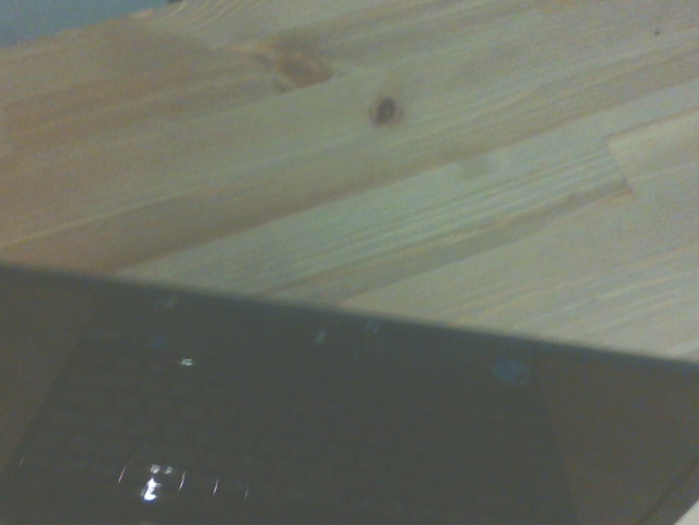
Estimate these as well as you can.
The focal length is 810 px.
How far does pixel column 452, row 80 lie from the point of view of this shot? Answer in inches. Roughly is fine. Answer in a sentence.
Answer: The camera sees pixel column 452, row 80 at a depth of 20 inches.
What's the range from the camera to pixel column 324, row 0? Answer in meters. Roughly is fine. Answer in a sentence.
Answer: Relative to the camera, pixel column 324, row 0 sits at a depth of 0.54 meters.
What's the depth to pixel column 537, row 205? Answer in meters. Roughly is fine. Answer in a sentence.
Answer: Pixel column 537, row 205 lies at roughly 0.49 meters from the camera.
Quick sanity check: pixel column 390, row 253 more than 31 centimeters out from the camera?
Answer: Yep.
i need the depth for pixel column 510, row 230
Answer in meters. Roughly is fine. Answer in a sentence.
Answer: Along the camera's viewing axis, pixel column 510, row 230 is 0.48 meters out.
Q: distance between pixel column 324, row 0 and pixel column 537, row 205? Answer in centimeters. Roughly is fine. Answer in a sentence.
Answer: The actual distance between pixel column 324, row 0 and pixel column 537, row 205 is close to 19 centimeters.
